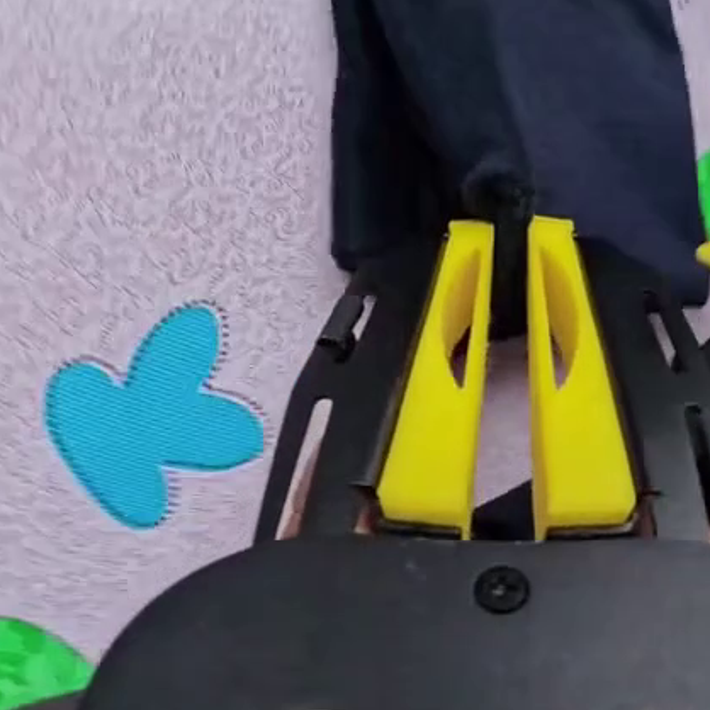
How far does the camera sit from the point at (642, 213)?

289 millimetres.

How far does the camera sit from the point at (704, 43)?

422 millimetres.

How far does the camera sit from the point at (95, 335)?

210 millimetres.

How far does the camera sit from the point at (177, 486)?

233 millimetres.

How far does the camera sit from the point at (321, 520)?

72 millimetres.

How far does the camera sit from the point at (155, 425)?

226 millimetres.

